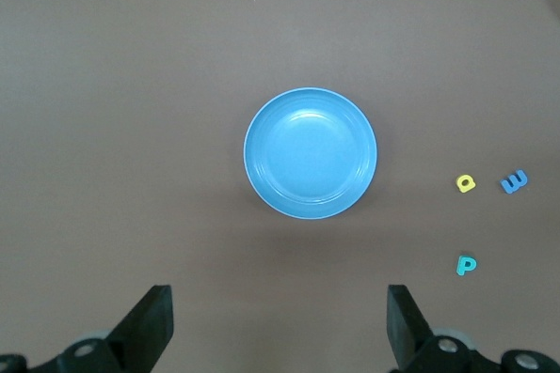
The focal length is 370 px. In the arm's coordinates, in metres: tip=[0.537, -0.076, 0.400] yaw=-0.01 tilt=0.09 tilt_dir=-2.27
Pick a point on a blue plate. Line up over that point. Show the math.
Blue plate: pixel (311, 153)
Where the gripper would land: (311, 155)
Offset right in the image ≈ -0.002 m
Offset up in the image ≈ 0.003 m
Image right, in the arm's axes = (cos(yaw), sin(yaw)) = (cos(-0.01), sin(-0.01)) = (1.000, -0.010)
Image up, in the arm's axes = (-sin(yaw), cos(yaw)) = (0.010, 1.000)
Move = offset right × image right + offset up × image up = -0.002 × (1.000, -0.010) + 0.003 × (0.010, 1.000) = (-0.002, 0.003) m
Goal = tip + move = (0.537, -0.076) + (-0.002, 0.003) = (0.535, -0.073) m
Length of the move = √((-0.002)² + 0.003²) = 0.004 m
Lined up before moving (within 0.02 m)? 0.004 < 0.02, so yes
